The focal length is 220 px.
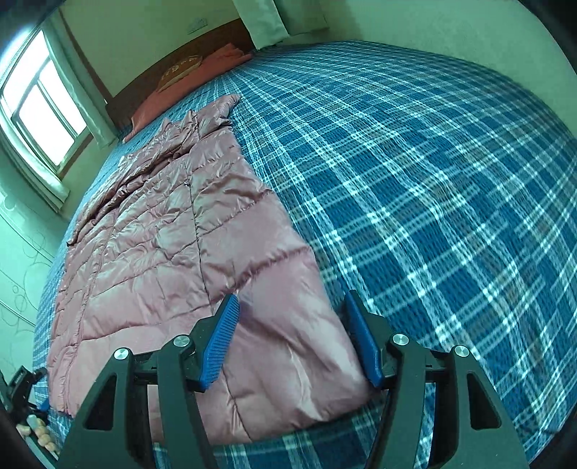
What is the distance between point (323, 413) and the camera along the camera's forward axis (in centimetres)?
7.7

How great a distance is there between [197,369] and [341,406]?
6.4 cm

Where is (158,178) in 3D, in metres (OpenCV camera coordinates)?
(-0.202, -0.095, 0.279)

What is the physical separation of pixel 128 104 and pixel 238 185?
2019 millimetres

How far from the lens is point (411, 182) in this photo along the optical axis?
0.151 metres

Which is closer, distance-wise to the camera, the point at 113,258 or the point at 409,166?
the point at 409,166

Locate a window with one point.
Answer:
[43, 101]

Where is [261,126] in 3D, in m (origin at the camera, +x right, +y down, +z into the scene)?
(-0.044, -0.163, 0.282)

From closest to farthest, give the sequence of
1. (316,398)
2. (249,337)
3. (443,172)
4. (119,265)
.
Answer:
(316,398) < (249,337) < (443,172) < (119,265)

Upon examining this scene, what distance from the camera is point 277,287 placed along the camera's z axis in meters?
0.120

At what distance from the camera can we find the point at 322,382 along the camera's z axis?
0.275 feet

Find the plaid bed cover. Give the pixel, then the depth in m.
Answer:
(432,180), 0.144 m

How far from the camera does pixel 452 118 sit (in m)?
0.168

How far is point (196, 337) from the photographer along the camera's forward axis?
0.079m

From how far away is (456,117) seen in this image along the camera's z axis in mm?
167

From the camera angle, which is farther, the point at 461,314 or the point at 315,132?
the point at 315,132

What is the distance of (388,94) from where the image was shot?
227 millimetres

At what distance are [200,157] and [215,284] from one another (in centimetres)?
19.2

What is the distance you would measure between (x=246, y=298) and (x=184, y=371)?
0.214 ft
